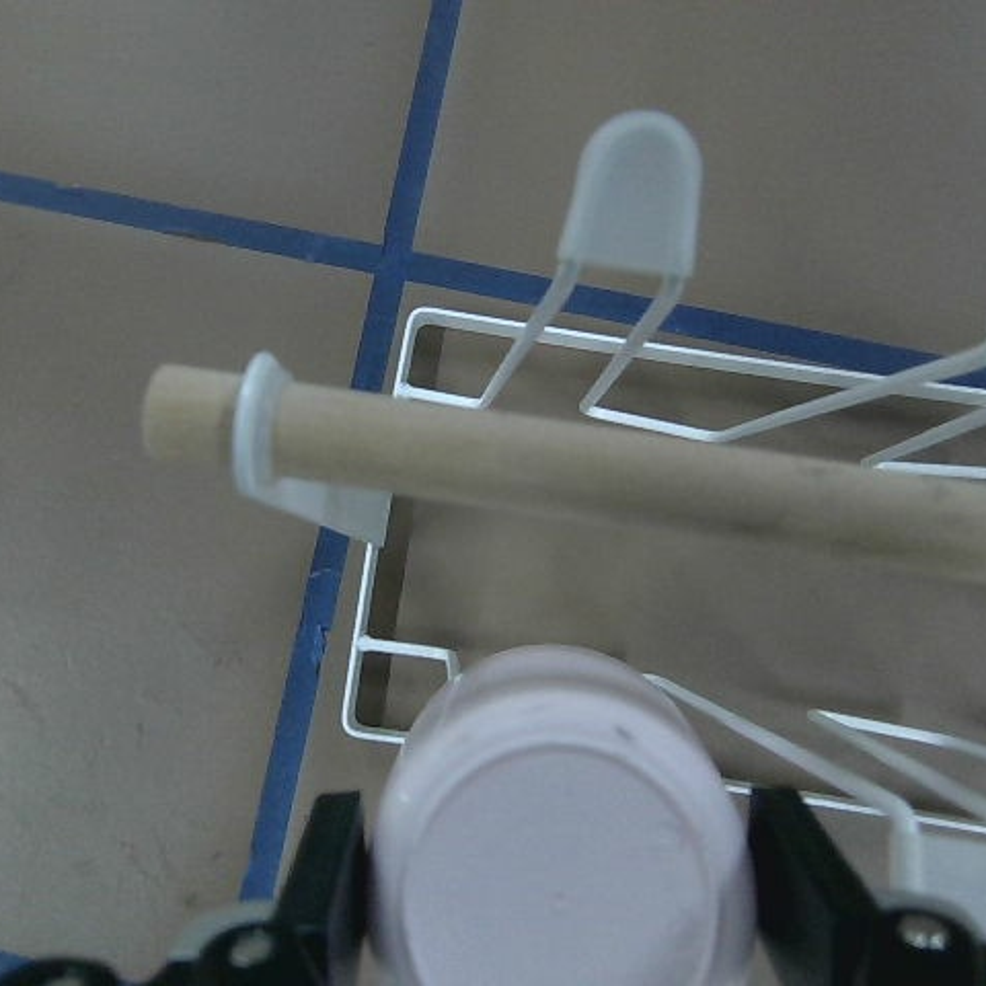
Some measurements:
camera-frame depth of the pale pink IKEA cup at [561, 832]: 13.8 cm
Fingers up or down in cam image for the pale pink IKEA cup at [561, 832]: up
